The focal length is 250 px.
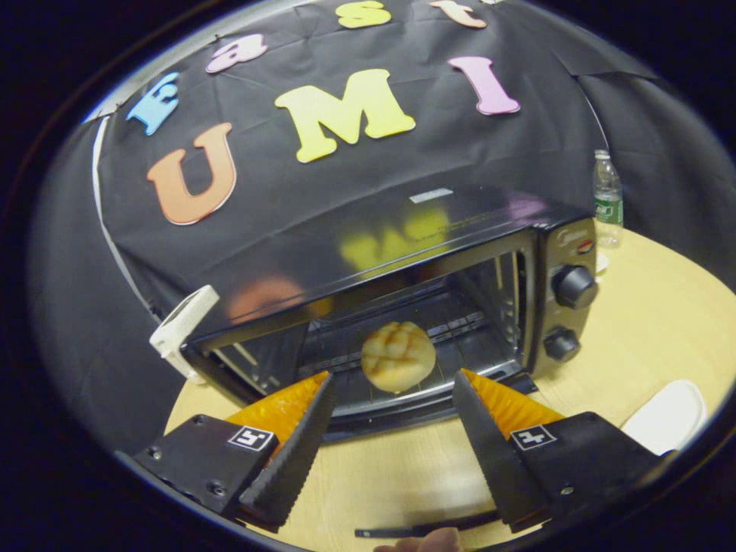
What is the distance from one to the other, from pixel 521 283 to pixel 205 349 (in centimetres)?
26.2

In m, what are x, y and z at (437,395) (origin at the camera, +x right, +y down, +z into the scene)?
(0.071, 0.143, 0.222)

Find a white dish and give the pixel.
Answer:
[664,418]

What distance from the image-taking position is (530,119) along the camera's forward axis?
49.3 centimetres

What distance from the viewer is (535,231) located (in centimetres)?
12.9

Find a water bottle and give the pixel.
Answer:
[606, 200]

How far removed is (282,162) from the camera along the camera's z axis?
58.7 cm

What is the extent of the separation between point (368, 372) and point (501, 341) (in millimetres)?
157

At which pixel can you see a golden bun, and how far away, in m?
(398, 356), 0.246 m

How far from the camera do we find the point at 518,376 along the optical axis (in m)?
0.20

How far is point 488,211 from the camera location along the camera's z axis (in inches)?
7.19

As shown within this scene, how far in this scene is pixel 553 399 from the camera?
6.69 inches

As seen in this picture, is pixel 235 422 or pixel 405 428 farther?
pixel 405 428

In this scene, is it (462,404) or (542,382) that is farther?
(542,382)

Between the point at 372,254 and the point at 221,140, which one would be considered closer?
the point at 372,254

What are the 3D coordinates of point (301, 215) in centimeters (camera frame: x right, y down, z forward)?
(-18.5, -19.0, 64.0)

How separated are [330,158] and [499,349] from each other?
2.092 ft

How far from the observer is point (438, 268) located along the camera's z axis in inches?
5.52

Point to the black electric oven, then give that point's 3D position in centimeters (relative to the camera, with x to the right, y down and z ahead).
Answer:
(437, 231), at (5.3, -3.9, 17.9)

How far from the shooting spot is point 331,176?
61.1 cm

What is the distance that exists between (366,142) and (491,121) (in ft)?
1.28
